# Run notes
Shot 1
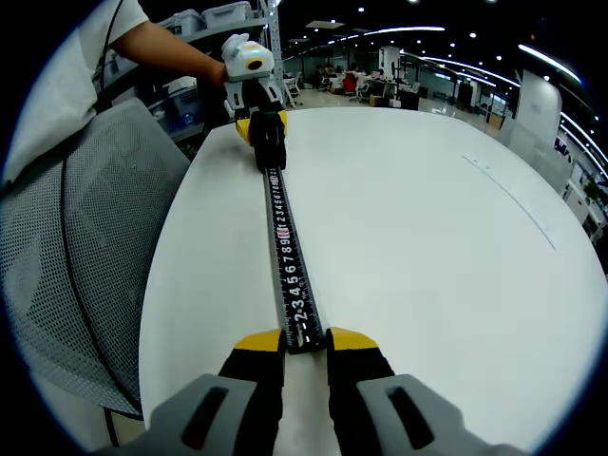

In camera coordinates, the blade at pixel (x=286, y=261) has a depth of 0.159 m.
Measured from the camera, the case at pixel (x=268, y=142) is 0.255 m away.
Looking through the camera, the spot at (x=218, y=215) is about 0.221 m away.
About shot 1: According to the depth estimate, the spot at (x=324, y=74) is 4.492 m from the camera.
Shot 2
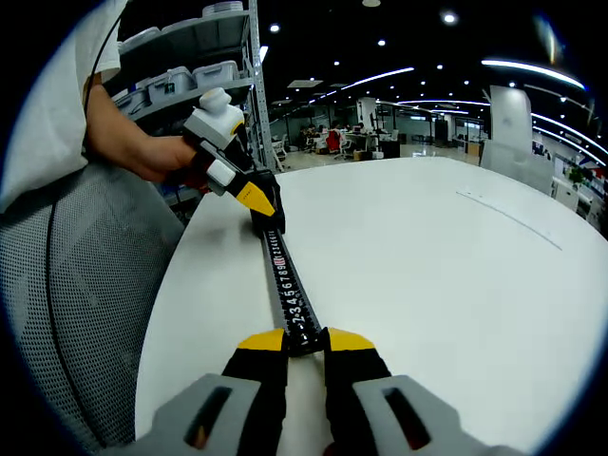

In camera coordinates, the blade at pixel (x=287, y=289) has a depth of 0.160 m.
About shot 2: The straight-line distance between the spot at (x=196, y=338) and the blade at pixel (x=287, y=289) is 0.093 m.
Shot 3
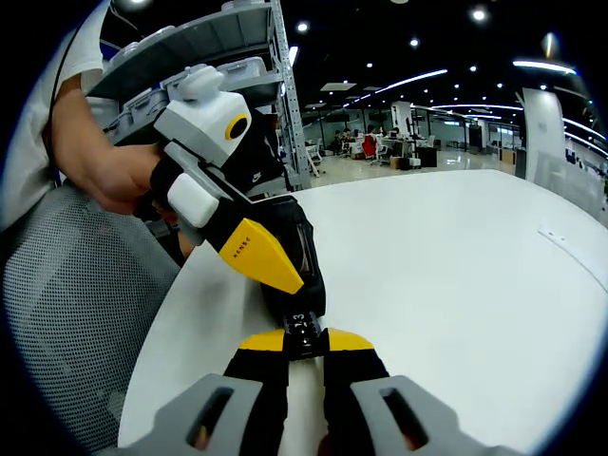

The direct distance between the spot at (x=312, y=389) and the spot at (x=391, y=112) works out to 6.995 m.
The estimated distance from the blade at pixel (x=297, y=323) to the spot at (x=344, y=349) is 0.046 m.
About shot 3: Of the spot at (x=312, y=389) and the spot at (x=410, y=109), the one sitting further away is the spot at (x=410, y=109).
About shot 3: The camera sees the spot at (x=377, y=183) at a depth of 0.497 m.
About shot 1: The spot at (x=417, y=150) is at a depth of 0.334 m.
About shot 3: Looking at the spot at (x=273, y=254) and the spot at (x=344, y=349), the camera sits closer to the spot at (x=344, y=349).
